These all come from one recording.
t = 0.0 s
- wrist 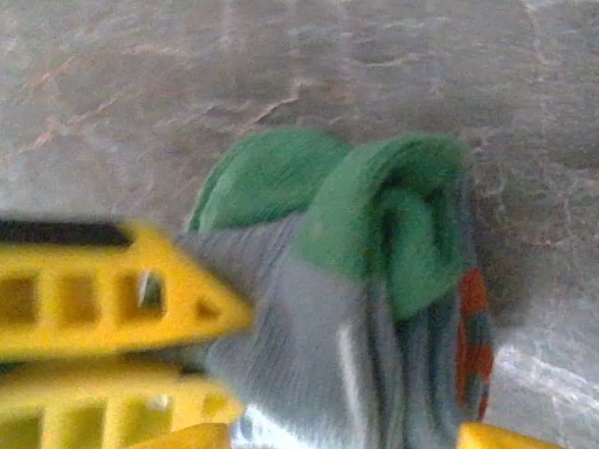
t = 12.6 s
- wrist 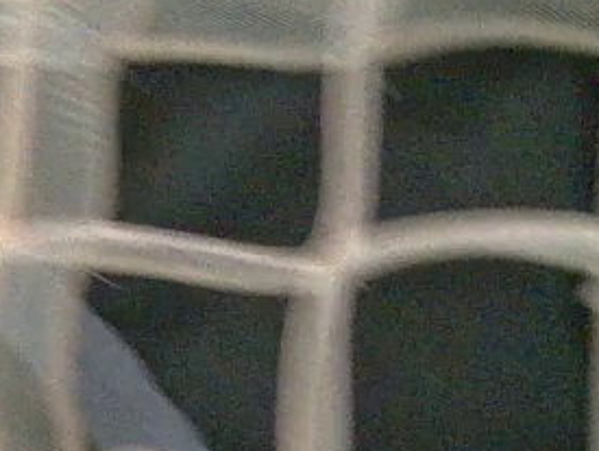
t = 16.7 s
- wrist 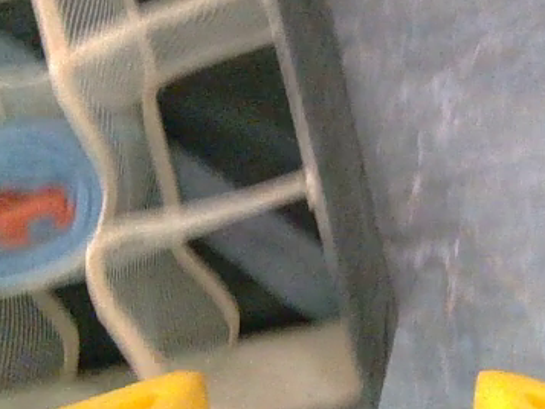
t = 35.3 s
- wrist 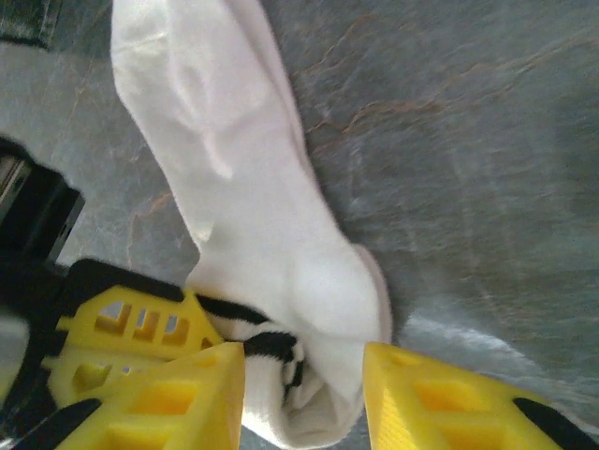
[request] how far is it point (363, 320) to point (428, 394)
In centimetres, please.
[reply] approx 4.4 cm
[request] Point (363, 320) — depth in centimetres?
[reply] 11.5 cm.
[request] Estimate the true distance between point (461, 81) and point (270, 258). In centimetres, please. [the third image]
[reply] My estimate is 11.5 cm.
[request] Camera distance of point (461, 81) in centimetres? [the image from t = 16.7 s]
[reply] Around 24.9 cm.
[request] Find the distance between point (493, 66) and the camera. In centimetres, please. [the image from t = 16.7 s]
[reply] Roughly 24.6 cm.
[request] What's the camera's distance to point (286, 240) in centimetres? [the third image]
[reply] It's roughly 27.0 cm from the lens.
